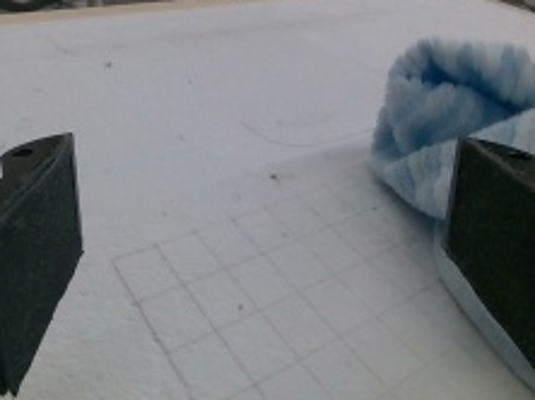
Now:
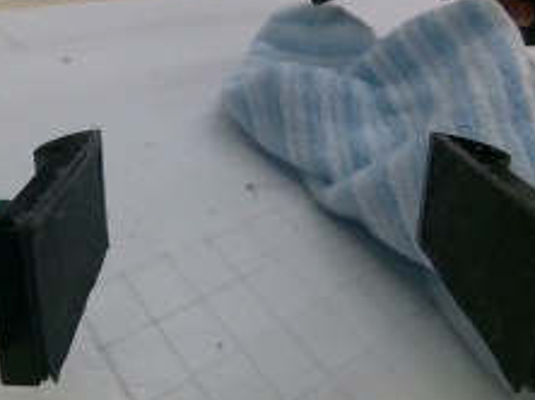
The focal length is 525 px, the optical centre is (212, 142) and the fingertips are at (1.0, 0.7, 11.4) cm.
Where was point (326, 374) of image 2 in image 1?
[336, 335]
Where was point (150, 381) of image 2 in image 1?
[178, 332]
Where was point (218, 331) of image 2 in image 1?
[239, 295]
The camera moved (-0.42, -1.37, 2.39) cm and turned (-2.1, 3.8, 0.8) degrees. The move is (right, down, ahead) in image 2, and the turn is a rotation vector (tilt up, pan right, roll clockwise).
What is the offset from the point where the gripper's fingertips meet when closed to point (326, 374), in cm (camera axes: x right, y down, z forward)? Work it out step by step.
Same point in image 1: (336, 335)
Lens distortion: small
With the camera's turn undone = (336, 335) rotated by (2.1, -3.8, -0.8) degrees = (301, 310)
Parallax in y = 310 - 374 = -64 px
Pixels from centre = 310 - 142 = 168 px
Depth = (focal length * move down - pixels from centre * move ahead) / parallax = (525 * (-1.37) - 168 * 2.39) / (-64) = (-719.25 - 401.52) / (-64) = -1120.77 / (-64) = 17.5 cm
Right of the camera = (x - centre x) * depth / focal length = (326 - 212) * 17.5 / 525 = 3.8 cm
Down from the camera = (y - centre y) * depth / focal length = (374 - 142) * 17.5 / 525 = 7.7 cm
From the fingertips = (right, down, depth) - fingertips = (3.8, 7.7, 17.5) - (1.0, 0.7, 11.4) = (2.8, 7.0, 6.1) cm
Would the fingertips close on that exact spot? no
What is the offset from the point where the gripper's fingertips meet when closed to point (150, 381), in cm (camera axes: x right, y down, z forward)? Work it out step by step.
Same point in image 1: (178, 332)
Lens distortion: small
With the camera's turn undone = (178, 332) rotated by (2.1, -3.8, -0.8) degrees = (146, 312)
Parallax in y = 312 - 381 = -69 px
Pixels from centre = 312 - 142 = 170 px
Depth = (focal length * move down - pixels from centre * move ahead) / parallax = (525 * (-1.37) - 170 * 2.39) / (-69) = (-719.25 - 406.3) / (-69) = -1125.55 / (-69) = 16.3 cm
Right of the camera = (x - centre x) * depth / focal length = (150 - 212) * 16.3 / 525 = -1.9 cm
Down from the camera = (y - centre y) * depth / focal length = (381 - 142) * 16.3 / 525 = 7.4 cm
From the fingertips = (right, down, depth) - fingertips = (-1.9, 7.4, 16.3) - (1.0, 0.7, 11.4) = (-2.9, 6.7, 4.9) cm
Would the fingertips close on that exact spot? no
